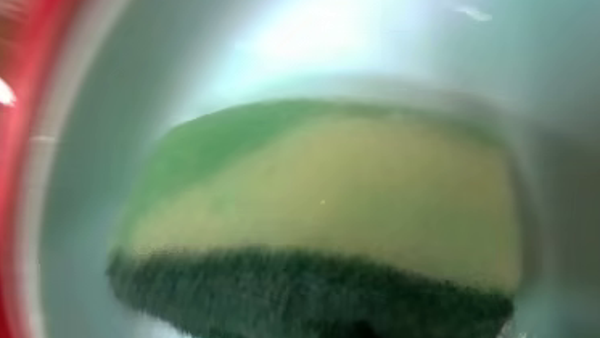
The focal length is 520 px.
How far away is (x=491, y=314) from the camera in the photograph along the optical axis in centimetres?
9.0

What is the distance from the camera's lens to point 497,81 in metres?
0.082

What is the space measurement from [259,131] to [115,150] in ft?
0.094

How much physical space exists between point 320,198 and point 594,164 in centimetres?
4.6

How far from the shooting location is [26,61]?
93mm

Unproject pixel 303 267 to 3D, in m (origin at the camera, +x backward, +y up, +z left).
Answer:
(-0.086, -0.016, -0.001)

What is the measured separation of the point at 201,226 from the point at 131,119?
23 millimetres

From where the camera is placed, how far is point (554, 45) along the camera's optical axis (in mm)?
76

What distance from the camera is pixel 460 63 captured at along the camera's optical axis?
82mm

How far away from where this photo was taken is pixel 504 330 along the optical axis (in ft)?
0.311

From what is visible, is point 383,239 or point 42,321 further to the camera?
point 42,321

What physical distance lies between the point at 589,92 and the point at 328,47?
0.137 ft

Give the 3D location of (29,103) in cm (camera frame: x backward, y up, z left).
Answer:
(-9.6, 1.2, 4.8)

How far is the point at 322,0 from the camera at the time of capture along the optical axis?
81 mm

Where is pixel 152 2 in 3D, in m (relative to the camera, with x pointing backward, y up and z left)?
(-0.083, 0.026, 0.023)

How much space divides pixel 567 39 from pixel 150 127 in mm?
70

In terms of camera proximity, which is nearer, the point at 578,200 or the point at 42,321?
the point at 578,200

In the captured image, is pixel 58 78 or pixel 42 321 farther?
pixel 42 321

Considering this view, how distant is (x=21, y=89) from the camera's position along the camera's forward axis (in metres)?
0.095

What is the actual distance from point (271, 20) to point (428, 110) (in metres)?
0.030

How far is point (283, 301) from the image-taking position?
0.283ft
